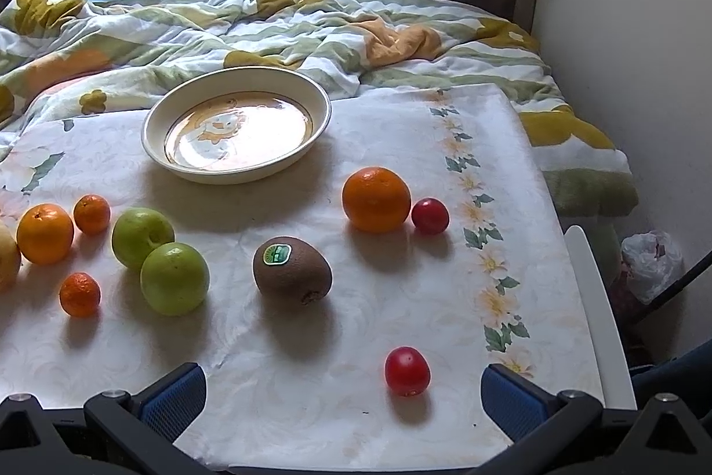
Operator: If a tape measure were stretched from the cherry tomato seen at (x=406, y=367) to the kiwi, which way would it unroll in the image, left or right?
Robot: left
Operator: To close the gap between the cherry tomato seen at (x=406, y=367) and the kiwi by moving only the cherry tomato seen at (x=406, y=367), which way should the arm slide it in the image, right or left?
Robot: left
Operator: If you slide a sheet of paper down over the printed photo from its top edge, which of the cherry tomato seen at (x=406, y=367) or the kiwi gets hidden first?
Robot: the kiwi
